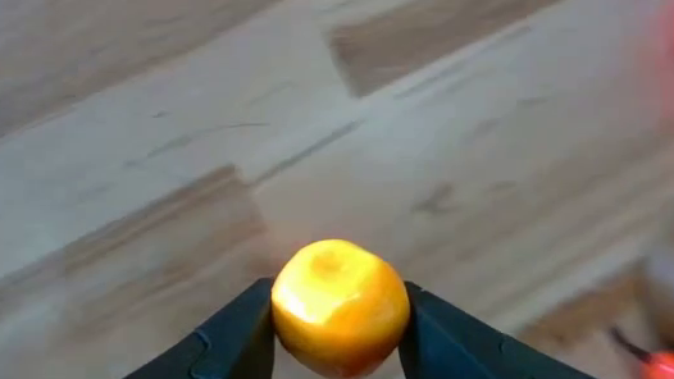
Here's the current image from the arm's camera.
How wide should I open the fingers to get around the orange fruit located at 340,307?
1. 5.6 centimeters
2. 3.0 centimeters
2.
